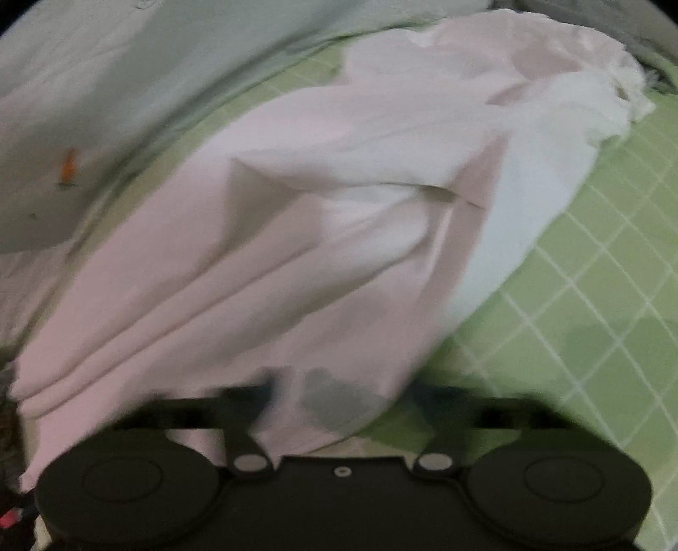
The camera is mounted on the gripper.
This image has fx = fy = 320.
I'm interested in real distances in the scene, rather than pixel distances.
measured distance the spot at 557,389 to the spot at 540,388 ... 1cm
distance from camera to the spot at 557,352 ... 15cm
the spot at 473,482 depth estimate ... 5cm
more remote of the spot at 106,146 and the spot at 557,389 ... The spot at 106,146
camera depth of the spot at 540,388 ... 15cm
